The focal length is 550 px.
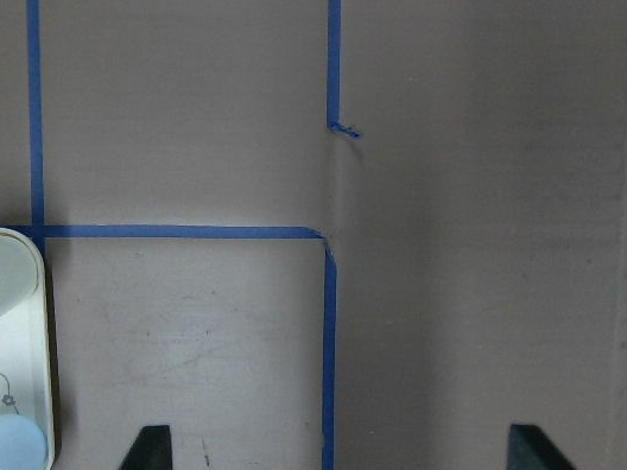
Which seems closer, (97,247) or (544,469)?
(544,469)

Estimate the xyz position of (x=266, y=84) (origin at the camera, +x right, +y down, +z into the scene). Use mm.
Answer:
(-38, -120, 441)

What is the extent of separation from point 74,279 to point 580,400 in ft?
1.42

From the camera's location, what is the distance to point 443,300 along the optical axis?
456 millimetres

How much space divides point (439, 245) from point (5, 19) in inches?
15.47

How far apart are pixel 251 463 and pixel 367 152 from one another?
0.913ft

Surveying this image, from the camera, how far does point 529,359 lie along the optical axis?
461mm

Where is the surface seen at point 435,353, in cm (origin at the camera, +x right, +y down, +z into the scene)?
(10.1, 9.8, 46.0)

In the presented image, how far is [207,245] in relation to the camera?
450 millimetres

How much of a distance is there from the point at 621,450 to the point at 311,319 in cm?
28.6

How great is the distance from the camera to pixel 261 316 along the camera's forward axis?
45.5 cm

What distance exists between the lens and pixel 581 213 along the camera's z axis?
45.3 cm

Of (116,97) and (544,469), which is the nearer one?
(544,469)

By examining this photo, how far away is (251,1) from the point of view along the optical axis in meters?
0.44

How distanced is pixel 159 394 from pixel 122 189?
17.4 centimetres

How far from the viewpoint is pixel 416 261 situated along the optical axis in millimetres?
454

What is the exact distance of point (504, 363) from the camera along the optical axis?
461mm

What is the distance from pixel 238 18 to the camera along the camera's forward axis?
1.433ft

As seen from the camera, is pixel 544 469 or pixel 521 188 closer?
pixel 544 469

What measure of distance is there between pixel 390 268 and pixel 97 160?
9.98 inches

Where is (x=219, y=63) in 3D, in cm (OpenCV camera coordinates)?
(-7.5, -13.7, 43.9)
